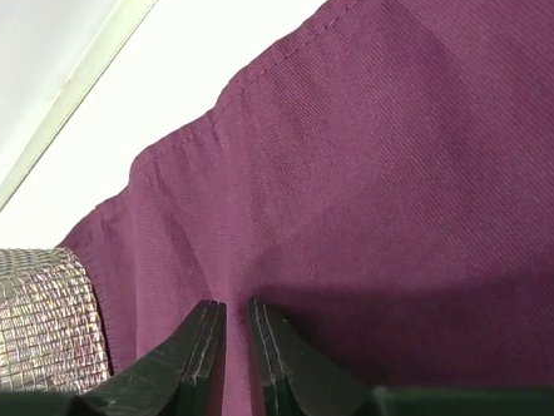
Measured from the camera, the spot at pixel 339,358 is 12.9 centimeters away.
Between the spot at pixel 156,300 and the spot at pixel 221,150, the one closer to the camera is the spot at pixel 221,150.
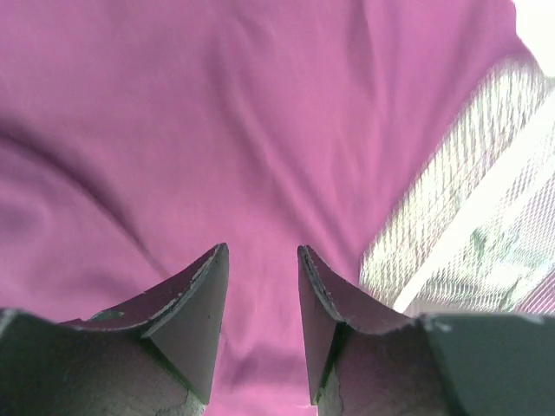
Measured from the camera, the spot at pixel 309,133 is 24.7 centimeters away.
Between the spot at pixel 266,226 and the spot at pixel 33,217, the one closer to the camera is the spot at pixel 33,217.
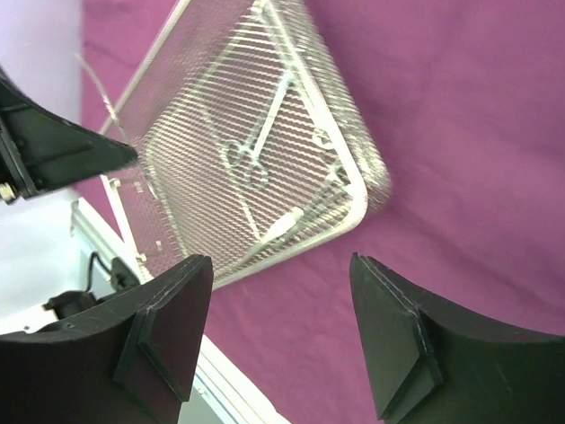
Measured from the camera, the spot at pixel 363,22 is 27.8 centimeters away.
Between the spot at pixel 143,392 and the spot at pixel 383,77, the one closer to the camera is the spot at pixel 143,392.
